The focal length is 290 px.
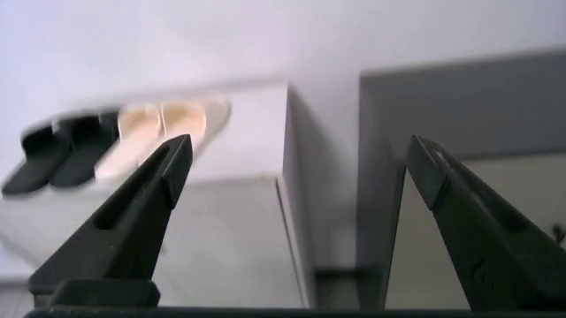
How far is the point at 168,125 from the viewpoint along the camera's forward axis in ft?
1.682

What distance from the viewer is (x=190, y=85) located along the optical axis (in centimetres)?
61.9

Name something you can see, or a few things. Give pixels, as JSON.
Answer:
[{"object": "slippers", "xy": [116, 140]}]

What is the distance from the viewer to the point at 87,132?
0.543 m

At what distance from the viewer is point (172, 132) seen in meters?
0.498

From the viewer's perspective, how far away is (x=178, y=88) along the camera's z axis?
62.1cm

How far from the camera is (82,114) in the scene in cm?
56.4
